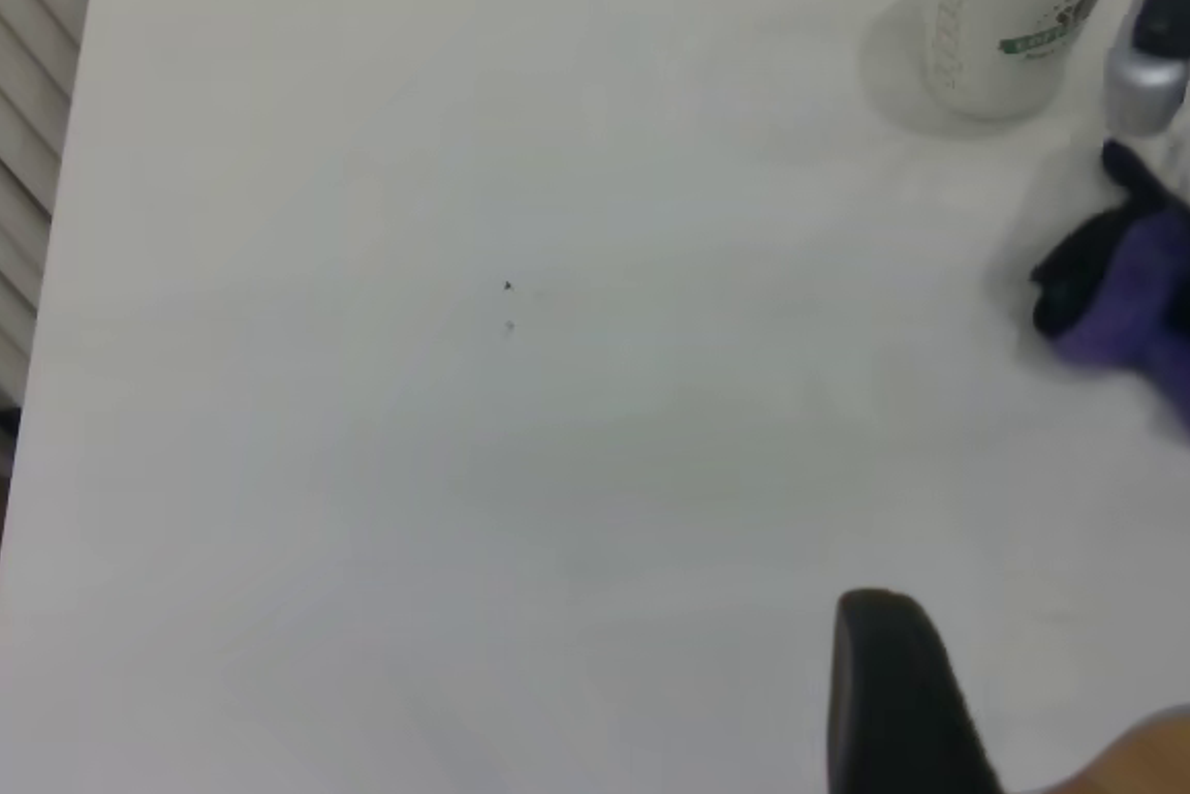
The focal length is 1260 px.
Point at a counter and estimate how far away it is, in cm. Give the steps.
Pixel: (465, 503)
Opposite edges: (29, 378), (1135, 378)
Span in pixels = 1135 − 29 = 1106 px
True span ≈ 46.2 cm
Depth = focal length × true span ÷ span in pixels = 1260 × 46.2 ÷ 1106 = 52.6 cm
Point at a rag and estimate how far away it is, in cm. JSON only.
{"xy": [1164, 317], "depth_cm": 47.5}
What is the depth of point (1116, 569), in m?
0.47
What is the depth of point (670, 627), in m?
0.48
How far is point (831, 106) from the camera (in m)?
0.58
